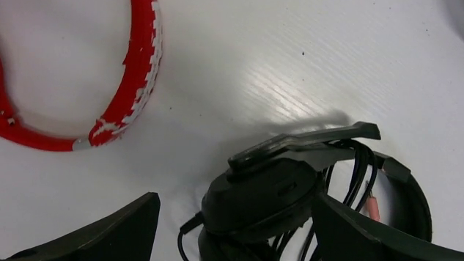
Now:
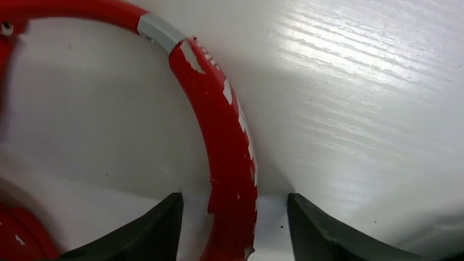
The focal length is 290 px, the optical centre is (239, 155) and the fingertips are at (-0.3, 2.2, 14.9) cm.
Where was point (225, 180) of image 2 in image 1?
[137, 36]
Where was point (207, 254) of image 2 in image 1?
[114, 97]
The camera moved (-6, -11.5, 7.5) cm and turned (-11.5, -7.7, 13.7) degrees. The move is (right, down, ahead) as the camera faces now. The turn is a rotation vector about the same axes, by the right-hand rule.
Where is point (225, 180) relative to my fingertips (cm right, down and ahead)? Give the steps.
Match in image 1: (137, 36)
Lens distortion: small
Corrected for the turn = (137, 36) rotated by (11.5, 7.7, -13.7) degrees = (138, -5)
Shift in y = -5 − 180 = -185 px
Pixels from centre = -5 − 155 = -160 px
Depth = (focal length × move down − pixels from centre × move ahead) ÷ shift = (290 × (-11.5) − (-160) × 7.5) ÷ (-185) = (-3335 − (-1200)) ÷ (-185) = -2135 ÷ (-185) = 11.5 cm
Right of the camera = (x − centre x) × depth ÷ focal length = (225 − 239) × 11.5 ÷ 290 = -0.6 cm
Down from the camera = (y − centre y) × depth ÷ focal length = (180 − 155) × 11.5 ÷ 290 = 1.0 cm
From the fingertips = (right, down, depth) − fingertips = (-0.6, 1.0, 11.5) − (-0.3, 2.2, 14.9) = (-0.3, -1.2, -3.4) cm
If I closed now, would that point be between the fingertips? no
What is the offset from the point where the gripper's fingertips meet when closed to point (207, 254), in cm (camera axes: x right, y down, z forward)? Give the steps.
Match in image 1: (114, 97)
Lens distortion: small
Corrected for the turn = (114, 97) rotated by (11.5, 7.7, -13.7) degrees = (136, 66)
Shift in y = 66 − 254 = -188 px
Pixels from centre = 66 − 155 = -89 px
Depth = (focal length × move down − pixels from centre × move ahead) ÷ shift = (290 × (-11.5) − (-89) × 7.5) ÷ (-188) = (-3335 − (-667.5)) ÷ (-188) = -2667.5 ÷ (-188) = 14.2 cm
Right of the camera = (x − centre x) × depth ÷ focal length = (207 − 239) × 14.2 ÷ 290 = -1.6 cm
Down from the camera = (y − centre y) × depth ÷ focal length = (254 − 155) × 14.2 ÷ 290 = 4.8 cm
From the fingertips = (right, down, depth) − fingertips = (-1.6, 4.8, 14.2) − (-0.3, 2.2, 14.9) = (-1.3, 2.6, -0.7) cm
If I closed now, would that point be between the fingertips? maybe
